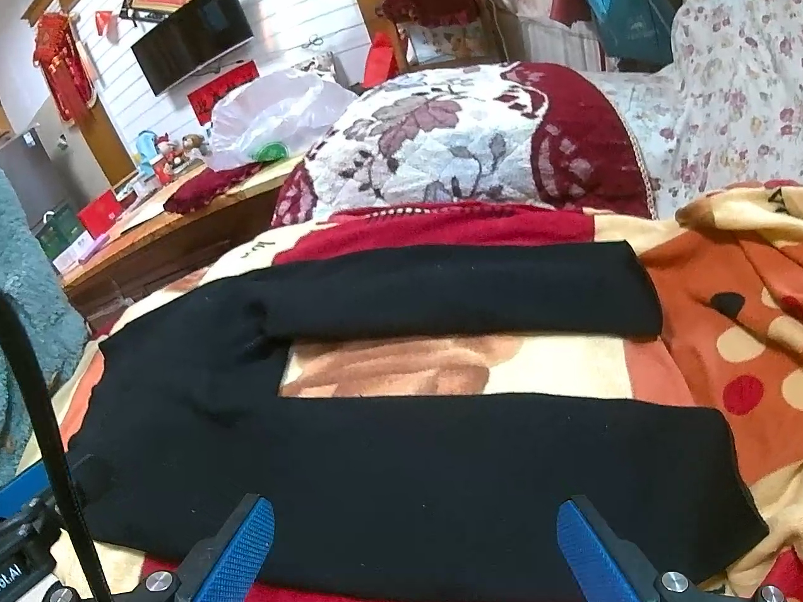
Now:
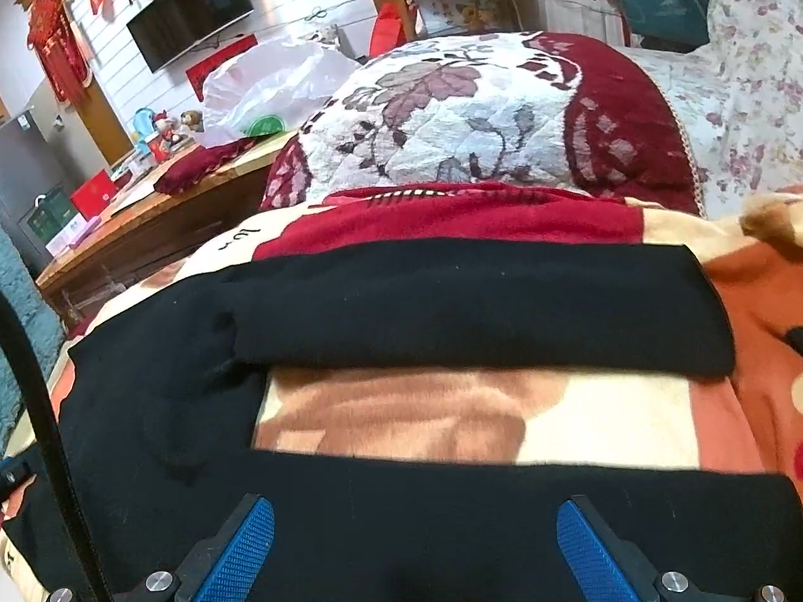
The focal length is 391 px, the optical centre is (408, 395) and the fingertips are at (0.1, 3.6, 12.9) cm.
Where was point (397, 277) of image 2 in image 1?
[392, 273]
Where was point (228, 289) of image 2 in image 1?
[256, 286]
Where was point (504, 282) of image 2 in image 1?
[476, 274]
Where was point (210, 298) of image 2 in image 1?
[239, 294]
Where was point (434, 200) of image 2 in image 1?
[421, 216]
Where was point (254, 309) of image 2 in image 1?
[280, 299]
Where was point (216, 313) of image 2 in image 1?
[246, 305]
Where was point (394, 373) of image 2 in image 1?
[391, 342]
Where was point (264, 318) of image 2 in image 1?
[289, 304]
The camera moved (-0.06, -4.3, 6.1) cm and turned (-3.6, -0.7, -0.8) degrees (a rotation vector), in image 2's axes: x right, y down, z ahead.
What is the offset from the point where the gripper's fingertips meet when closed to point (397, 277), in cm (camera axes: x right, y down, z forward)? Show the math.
Same point in image 1: (392, 273)
Lens distortion: small
Without the rotation = (392, 273) rotated by (3.6, 0.7, 0.8) degrees = (398, 245)
Disparity in y = 245 - 277 = -32 px
Pixels from centre = 245 - 395 = -150 px
Depth = (focal length * move down - pixels from centre * move ahead) / disparity = (391 * (-4.3) - (-150) * 6.1) / (-32) = (-1681.3 - (-915)) / (-32) = -766.3 / (-32) = 23.9 cm
Right of the camera ~ -0.7 cm
Down from the camera ~ -7.5 cm
From the fingertips = (right, down, depth) - fingertips = (-0.7, -7.5, 23.9) - (0.1, 3.6, 12.9) = (-0.8, -11.1, 11.0) cm
Would the fingertips close on that exact spot? no
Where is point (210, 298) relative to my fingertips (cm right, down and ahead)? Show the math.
Same point in image 1: (239, 294)
Lens distortion: too large to triangulate
Estimated depth ~ 25.2 cm
Right of the camera ~ -14.4 cm
Down from the camera ~ -7.1 cm
From the fingertips = (right, down, depth) - fingertips = (-14.4, -7.1, 25.2) - (0.1, 3.6, 12.9) = (-14.5, -10.7, 12.3) cm
Would the fingertips close on that exact spot? no
